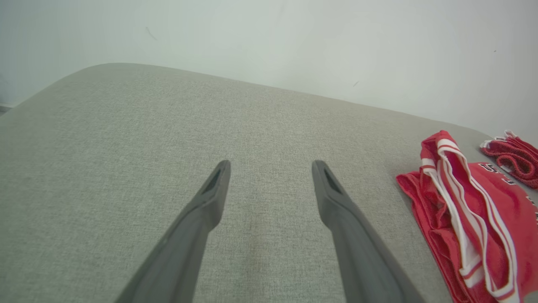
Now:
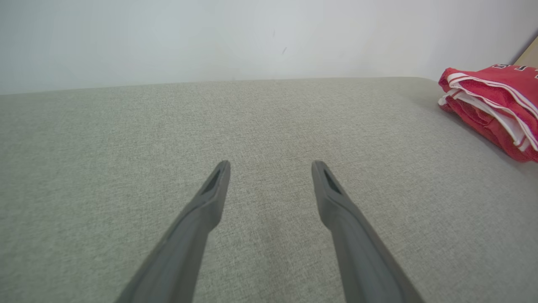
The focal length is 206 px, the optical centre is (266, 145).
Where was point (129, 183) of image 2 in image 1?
[266, 124]
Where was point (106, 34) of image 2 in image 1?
[241, 47]
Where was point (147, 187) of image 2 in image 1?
[275, 128]
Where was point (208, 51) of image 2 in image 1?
[301, 70]
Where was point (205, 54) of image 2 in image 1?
[298, 71]
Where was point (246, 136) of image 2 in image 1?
[326, 122]
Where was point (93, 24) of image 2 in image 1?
[236, 39]
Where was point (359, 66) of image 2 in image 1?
[423, 105]
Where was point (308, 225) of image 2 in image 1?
[356, 169]
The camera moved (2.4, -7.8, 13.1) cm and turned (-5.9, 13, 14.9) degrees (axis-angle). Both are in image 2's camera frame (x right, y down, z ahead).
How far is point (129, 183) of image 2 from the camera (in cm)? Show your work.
In image 1: (266, 124)
Lens distortion: small
Corrected for the turn = (266, 124) rotated by (5.9, -13, -14.9) degrees = (210, 108)
Shift in x = 210 - 129 = 81 px
Pixels from centre = 210 - 266 = -56 px
Depth = (focal length * move right - pixels from centre * move ahead) / shift = (206 * 2.4 - (-56) * 13.1) / 81 = (494.4 - (-733.6)) / 81 = 1228 / 81 = 15.2 cm
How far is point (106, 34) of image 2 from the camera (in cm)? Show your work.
In image 1: (241, 47)
Lens distortion: too large to triangulate
Estimated depth: about 33.7 cm
